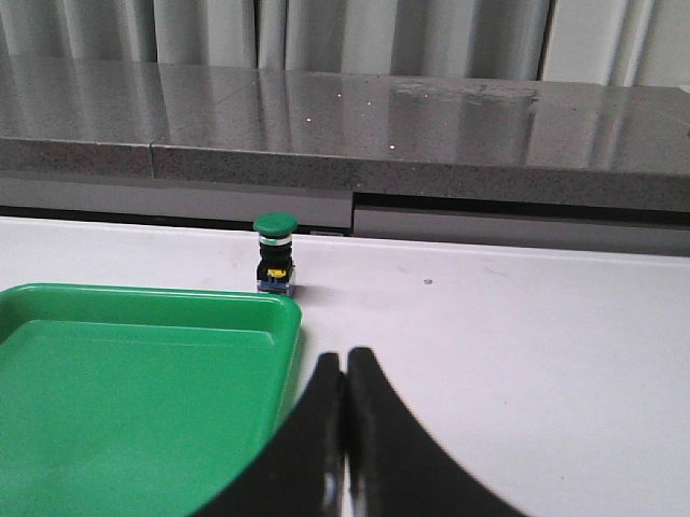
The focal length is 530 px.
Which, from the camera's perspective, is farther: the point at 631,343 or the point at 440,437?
the point at 631,343

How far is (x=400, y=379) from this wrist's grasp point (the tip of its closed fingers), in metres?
0.29

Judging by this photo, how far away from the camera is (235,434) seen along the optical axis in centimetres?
34.9

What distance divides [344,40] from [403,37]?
0.12 meters

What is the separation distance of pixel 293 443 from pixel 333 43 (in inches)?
44.53

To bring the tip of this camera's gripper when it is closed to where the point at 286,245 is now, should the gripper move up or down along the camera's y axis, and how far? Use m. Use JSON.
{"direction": "up", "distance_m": 0.034}

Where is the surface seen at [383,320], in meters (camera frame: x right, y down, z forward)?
(0.030, 0.065, 0.470)

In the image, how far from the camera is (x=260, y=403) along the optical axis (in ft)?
1.23

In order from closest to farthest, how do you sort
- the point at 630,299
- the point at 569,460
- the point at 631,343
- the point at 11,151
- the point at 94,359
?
1. the point at 569,460
2. the point at 94,359
3. the point at 631,343
4. the point at 630,299
5. the point at 11,151

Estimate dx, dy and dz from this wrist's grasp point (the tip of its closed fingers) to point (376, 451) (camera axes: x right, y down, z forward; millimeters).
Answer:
(3, -3, -42)

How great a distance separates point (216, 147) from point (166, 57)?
61.8 centimetres

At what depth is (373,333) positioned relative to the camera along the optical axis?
1.480 feet

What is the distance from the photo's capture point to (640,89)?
104.8cm

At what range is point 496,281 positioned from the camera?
1.752 feet

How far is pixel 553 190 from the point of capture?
574 millimetres

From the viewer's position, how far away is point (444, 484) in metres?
0.07

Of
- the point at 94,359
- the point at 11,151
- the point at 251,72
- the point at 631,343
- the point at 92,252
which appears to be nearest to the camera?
the point at 94,359

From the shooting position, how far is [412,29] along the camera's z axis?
3.570 ft

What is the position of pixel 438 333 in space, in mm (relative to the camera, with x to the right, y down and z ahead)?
(77, 74, 455)

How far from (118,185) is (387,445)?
0.62 meters

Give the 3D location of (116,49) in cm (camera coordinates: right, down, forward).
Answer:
(-48.9, -41.7, 112.1)

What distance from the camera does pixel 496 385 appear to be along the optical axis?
0.40 meters

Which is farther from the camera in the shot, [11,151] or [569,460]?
[11,151]

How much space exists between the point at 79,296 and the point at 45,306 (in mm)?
31

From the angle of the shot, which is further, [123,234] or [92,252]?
[123,234]

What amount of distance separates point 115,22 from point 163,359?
37.14 inches

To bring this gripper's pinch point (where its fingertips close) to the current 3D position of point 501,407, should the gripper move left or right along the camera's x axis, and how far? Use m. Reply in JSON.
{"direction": "right", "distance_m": 0.108}
